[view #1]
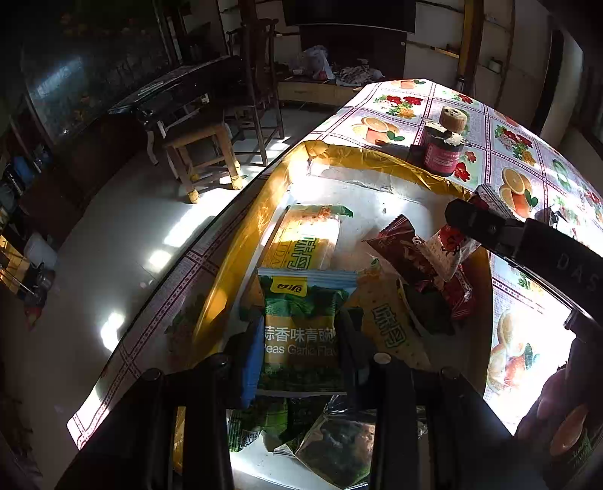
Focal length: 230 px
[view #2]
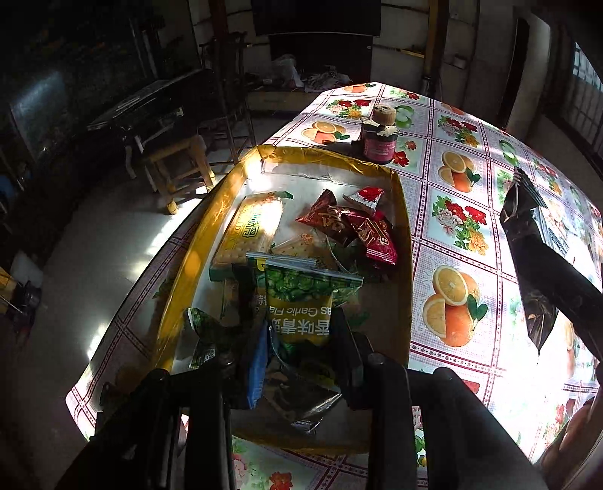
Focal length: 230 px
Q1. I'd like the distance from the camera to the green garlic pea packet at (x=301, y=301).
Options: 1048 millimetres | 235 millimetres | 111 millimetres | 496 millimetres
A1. 111 millimetres

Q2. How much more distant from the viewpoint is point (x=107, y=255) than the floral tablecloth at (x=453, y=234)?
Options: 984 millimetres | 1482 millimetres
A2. 984 millimetres

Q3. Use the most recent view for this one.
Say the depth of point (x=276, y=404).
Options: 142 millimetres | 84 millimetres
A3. 142 millimetres

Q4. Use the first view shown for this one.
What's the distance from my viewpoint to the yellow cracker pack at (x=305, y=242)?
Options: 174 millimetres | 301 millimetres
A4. 174 millimetres

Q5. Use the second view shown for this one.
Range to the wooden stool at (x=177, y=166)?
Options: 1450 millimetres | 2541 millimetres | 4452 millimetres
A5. 1450 millimetres

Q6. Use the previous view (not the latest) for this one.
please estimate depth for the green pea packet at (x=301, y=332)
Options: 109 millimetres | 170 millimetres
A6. 109 millimetres

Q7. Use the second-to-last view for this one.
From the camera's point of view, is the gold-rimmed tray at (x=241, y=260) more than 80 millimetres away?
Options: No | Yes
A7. Yes

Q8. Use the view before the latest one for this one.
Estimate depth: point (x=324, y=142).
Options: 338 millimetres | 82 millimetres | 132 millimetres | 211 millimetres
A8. 211 millimetres

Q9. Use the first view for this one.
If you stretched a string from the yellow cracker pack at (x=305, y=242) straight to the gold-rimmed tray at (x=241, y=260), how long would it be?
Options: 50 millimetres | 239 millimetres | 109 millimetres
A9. 50 millimetres

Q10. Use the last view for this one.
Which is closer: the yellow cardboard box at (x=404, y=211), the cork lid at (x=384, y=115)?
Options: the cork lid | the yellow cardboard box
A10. the yellow cardboard box

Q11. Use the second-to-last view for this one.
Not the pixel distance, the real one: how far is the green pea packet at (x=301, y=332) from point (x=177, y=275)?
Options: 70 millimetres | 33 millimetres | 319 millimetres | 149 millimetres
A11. 149 millimetres

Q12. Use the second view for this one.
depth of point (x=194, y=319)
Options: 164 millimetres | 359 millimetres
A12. 164 millimetres

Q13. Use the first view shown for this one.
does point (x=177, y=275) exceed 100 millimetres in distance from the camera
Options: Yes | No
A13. Yes

